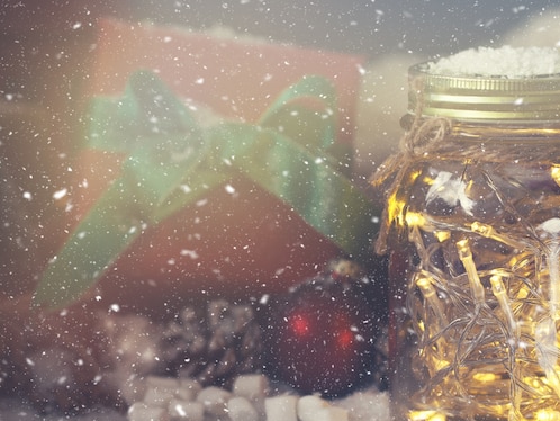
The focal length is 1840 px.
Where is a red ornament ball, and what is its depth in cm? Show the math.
Location: (323, 334)
Edge pixels: (297, 388), (354, 270)
Apparent size = sqrt((354 - 297)**2 + (388 - 270)**2) = 131 px
Actual size ~ 5.2 cm
Distance = focal length * actual size / apparent size = 1840 * 5.2 / 131 = 73.0 cm
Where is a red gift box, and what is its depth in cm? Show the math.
Location: (225, 217)
Edge pixels: (211, 33), (211, 294)
Apparent size = 294 - 33 = 261 px
Actual size ~ 10.6 cm
Distance = focal length * actual size / apparent size = 1840 * 10.6 / 261 = 74.7 cm
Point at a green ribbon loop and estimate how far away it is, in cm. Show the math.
Location: (206, 169)
Edge pixels: (41, 277), (334, 145)
Apparent size = sqrt((334 - 41)**2 + (277 - 145)**2) = 321 px
Actual size ~ 13.0 cm
Distance = focal length * actual size / apparent size = 1840 * 13.0 / 321 = 74.5 cm
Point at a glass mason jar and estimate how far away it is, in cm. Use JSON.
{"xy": [508, 267], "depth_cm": 67.4}
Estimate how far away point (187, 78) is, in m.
0.749
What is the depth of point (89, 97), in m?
0.745
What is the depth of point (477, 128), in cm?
66.0
